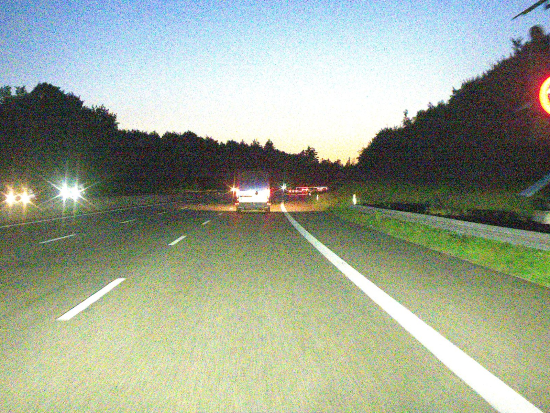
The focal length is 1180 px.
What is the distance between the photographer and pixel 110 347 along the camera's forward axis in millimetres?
11157

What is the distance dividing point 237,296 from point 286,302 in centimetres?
120

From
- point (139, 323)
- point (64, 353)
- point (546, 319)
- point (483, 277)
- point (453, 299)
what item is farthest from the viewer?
point (483, 277)

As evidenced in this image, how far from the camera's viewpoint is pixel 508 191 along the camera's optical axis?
138ft

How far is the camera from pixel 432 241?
106ft

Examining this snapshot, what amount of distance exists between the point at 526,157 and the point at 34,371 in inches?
1706

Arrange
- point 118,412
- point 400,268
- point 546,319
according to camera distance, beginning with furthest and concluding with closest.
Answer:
point 400,268 → point 546,319 → point 118,412

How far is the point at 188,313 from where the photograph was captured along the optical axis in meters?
14.3

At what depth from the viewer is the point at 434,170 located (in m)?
79.8

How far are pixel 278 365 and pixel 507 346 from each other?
2.70 meters

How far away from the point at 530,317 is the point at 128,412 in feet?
24.7

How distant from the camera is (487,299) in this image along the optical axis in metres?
16.5

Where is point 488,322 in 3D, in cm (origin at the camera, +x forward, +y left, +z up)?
(1368, -248, -133)

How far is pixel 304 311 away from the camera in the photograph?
1459 cm

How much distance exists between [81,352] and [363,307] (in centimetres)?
525

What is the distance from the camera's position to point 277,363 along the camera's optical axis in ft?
33.9

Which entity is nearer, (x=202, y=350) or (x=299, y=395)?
(x=299, y=395)

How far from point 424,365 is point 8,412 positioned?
12.9 ft

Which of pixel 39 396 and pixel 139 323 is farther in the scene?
pixel 139 323

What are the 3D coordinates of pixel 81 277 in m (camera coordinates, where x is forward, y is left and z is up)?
(19.52, 3.21, -1.17)

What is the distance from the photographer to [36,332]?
12.2 metres

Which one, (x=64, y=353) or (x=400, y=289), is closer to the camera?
(x=64, y=353)

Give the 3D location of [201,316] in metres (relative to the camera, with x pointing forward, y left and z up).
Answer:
(13.94, 0.87, -1.30)
